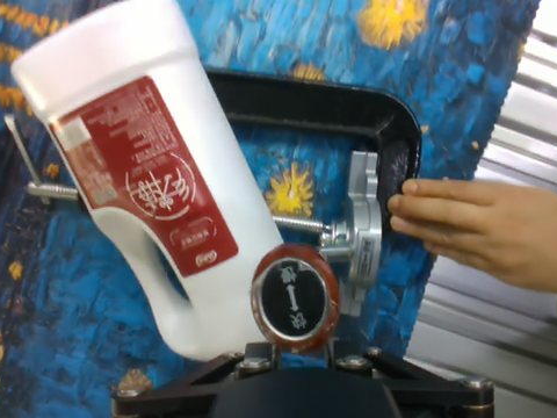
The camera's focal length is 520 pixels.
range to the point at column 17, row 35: 18.3 in
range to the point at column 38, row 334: 20.4 in
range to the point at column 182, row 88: 14.4 in
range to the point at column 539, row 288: 16.3 in
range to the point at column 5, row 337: 20.5 in
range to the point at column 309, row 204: 19.0 in
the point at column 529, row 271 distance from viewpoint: 16.0 in
